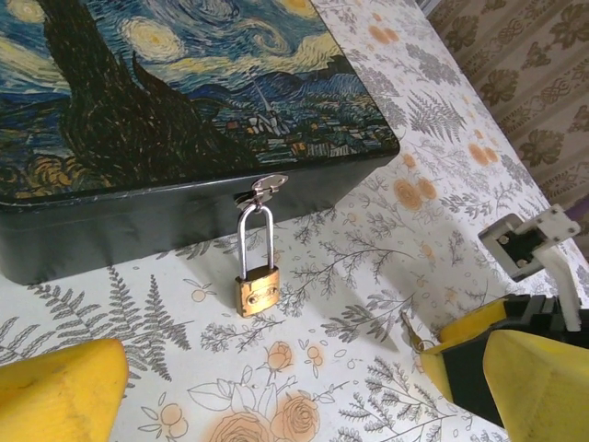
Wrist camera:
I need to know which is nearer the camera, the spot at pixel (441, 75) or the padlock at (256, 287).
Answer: The padlock at (256, 287).
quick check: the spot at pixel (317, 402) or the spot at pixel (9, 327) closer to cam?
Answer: The spot at pixel (9, 327).
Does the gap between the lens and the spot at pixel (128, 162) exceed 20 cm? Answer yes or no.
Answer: No.
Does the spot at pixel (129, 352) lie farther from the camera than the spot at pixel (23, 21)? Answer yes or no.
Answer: Yes.
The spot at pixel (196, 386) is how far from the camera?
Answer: Approximately 20.1 cm.
